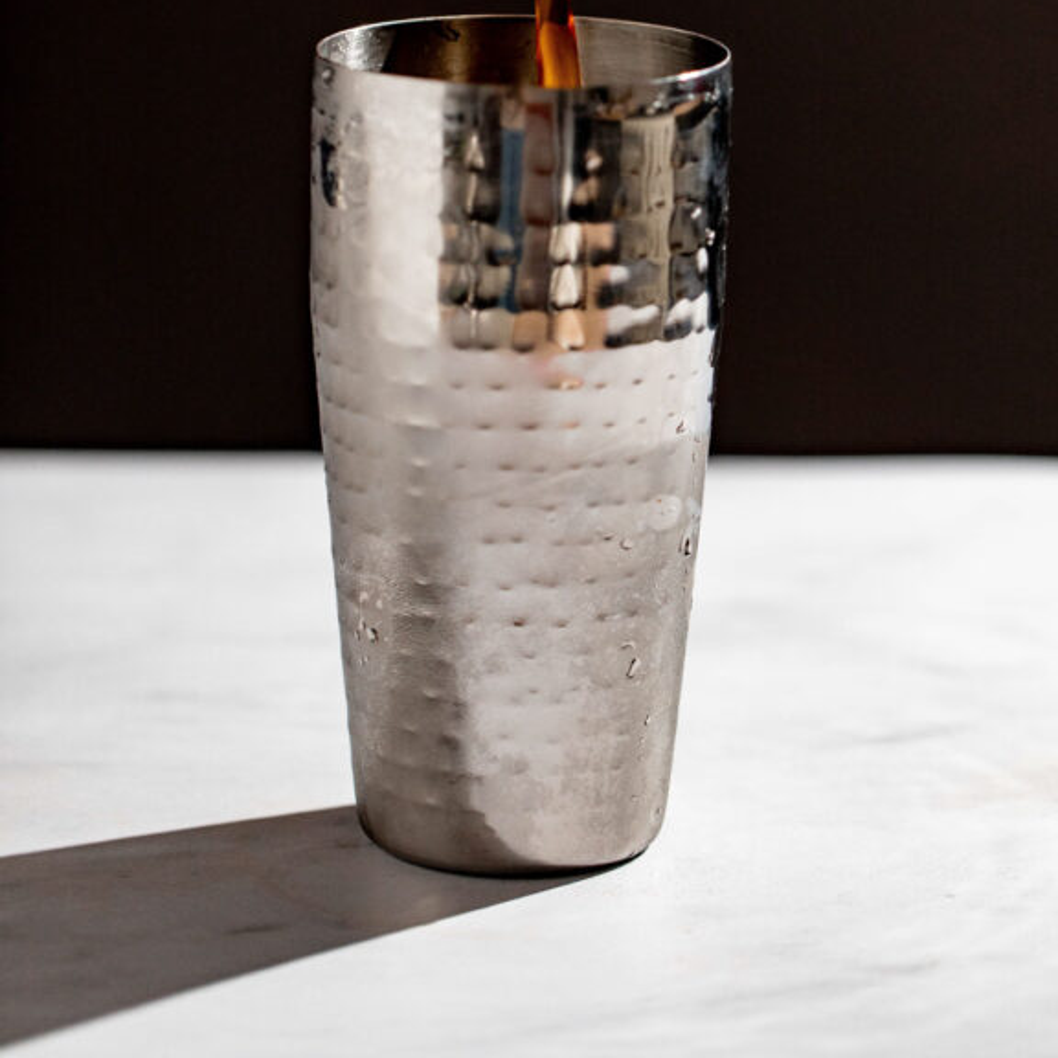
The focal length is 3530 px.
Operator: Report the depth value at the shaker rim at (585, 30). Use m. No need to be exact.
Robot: 0.78 metres
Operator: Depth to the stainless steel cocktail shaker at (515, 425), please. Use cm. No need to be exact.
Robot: 71 centimetres
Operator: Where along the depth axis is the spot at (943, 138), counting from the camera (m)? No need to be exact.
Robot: 1.01 metres
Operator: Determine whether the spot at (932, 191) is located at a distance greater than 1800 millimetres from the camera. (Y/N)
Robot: N
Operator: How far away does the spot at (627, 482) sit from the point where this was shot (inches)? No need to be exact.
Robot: 28 inches
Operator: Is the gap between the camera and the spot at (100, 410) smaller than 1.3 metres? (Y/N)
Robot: Y
